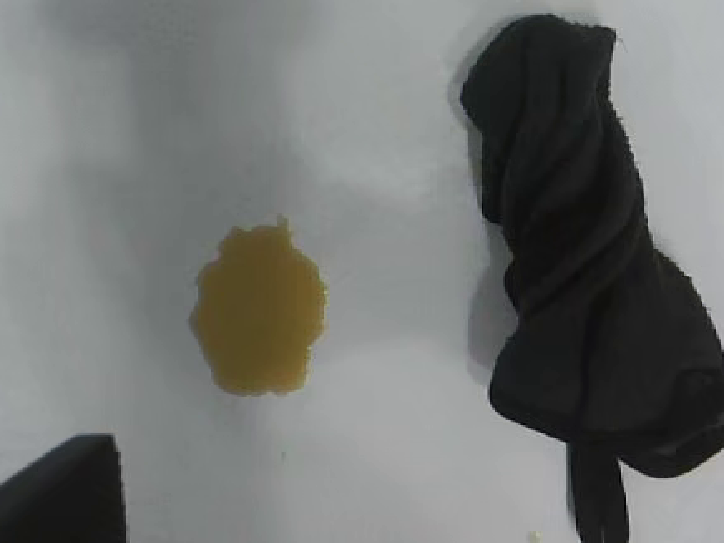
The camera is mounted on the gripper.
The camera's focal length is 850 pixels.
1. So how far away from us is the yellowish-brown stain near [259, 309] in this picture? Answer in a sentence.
The yellowish-brown stain near [259, 309] has a depth from the camera of 29.4 cm.
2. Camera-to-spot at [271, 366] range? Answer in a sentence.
The distance from the camera to the spot at [271, 366] is 29.5 cm.
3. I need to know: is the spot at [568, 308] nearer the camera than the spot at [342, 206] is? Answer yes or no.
Yes.
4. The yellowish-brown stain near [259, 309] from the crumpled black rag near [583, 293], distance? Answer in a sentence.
distance from the yellowish-brown stain near [259, 309] to the crumpled black rag near [583, 293] is roughly 11.5 cm
